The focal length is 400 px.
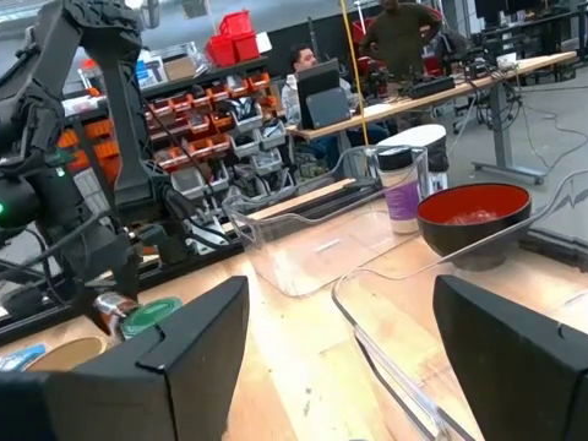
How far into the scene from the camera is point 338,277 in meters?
0.478

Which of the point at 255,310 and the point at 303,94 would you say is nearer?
the point at 255,310

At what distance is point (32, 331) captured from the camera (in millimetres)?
572

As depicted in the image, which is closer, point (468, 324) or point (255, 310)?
point (468, 324)

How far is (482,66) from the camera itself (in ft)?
8.068

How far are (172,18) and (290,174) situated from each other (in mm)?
2947

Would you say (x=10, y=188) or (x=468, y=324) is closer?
(x=468, y=324)

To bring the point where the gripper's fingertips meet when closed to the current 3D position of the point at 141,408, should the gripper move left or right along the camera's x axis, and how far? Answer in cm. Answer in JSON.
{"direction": "left", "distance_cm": 3.2}

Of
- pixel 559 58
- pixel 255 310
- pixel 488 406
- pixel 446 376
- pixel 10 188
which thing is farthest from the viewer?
pixel 559 58

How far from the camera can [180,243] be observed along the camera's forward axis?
24.28 inches

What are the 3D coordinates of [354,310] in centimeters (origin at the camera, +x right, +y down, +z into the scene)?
(6.3, 9.3, 40.6)

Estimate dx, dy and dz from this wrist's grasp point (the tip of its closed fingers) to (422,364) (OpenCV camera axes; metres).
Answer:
(0.089, 0.096, 0.203)

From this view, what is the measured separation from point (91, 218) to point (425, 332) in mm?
353

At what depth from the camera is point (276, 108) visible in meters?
2.271

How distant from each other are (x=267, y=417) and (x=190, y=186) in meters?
2.077

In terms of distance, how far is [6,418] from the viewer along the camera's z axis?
0.036m

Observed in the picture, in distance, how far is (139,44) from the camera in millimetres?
575

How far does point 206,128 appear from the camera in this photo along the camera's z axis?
2.151 meters

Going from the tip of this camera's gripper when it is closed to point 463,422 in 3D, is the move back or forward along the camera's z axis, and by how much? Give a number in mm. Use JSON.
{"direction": "forward", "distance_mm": 146}

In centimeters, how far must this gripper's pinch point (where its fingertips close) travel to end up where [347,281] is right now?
36.3

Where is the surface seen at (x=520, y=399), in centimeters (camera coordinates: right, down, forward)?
(4.1, 3.2, 7.0)

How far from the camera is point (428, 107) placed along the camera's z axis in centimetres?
228.4

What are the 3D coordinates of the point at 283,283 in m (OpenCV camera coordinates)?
(-0.013, 0.079, 0.496)

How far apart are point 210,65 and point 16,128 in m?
1.887

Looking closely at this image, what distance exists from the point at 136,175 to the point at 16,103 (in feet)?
0.622

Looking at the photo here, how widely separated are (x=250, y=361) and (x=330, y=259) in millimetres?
196

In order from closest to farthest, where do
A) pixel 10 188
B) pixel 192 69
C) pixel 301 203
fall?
pixel 10 188, pixel 301 203, pixel 192 69
